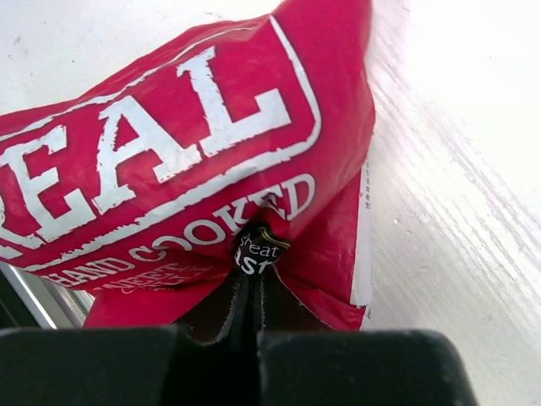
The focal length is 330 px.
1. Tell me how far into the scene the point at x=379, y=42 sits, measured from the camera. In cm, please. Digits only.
13.7
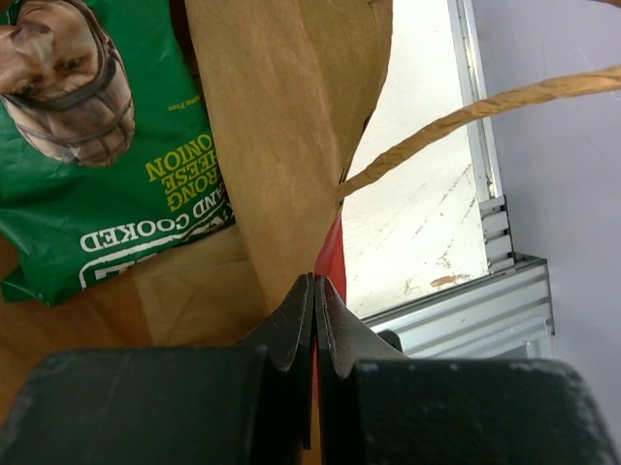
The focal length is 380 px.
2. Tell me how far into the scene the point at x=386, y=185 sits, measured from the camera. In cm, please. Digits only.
39.9
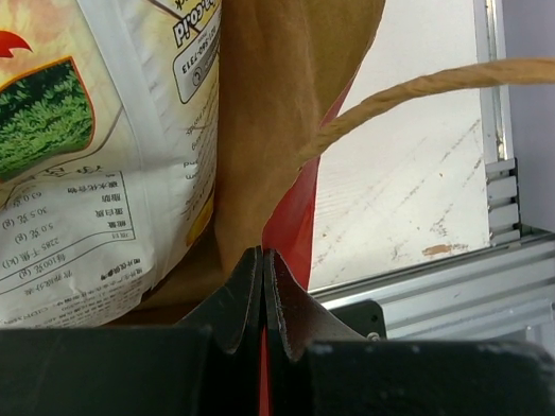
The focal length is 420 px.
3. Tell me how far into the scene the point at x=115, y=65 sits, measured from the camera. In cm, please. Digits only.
11.4
